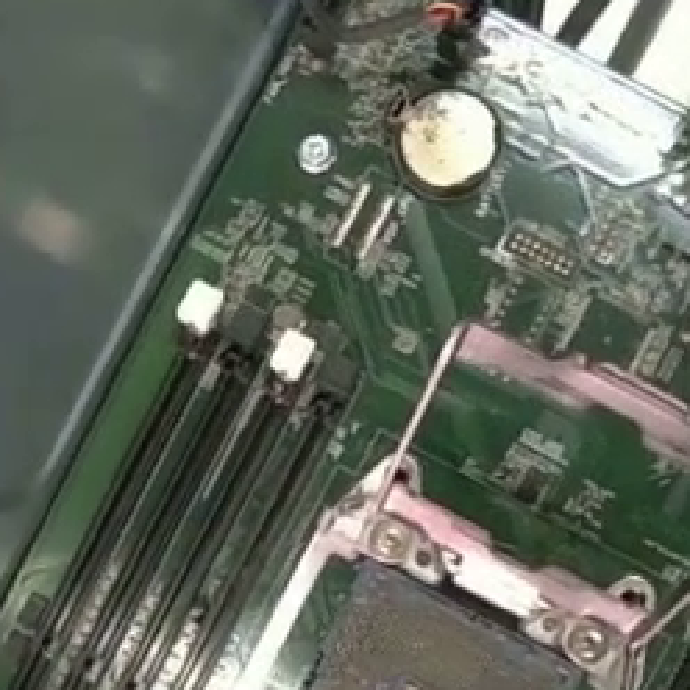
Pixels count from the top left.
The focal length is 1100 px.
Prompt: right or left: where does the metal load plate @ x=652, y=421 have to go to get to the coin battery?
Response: Left

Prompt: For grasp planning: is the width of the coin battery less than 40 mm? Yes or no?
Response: Yes

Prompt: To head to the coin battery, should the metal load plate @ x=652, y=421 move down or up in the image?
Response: Up

